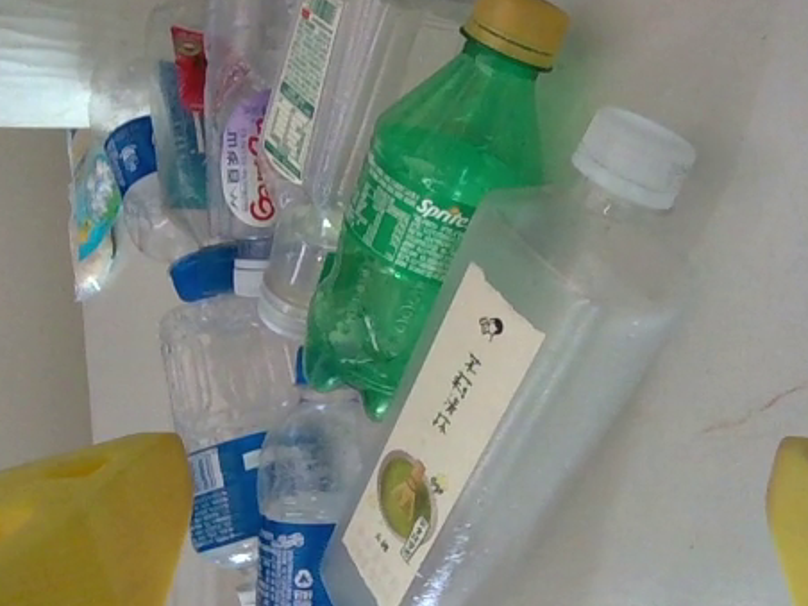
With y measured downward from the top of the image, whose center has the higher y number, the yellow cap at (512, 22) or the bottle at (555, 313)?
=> the bottle
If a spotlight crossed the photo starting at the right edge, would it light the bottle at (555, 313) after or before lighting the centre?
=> before
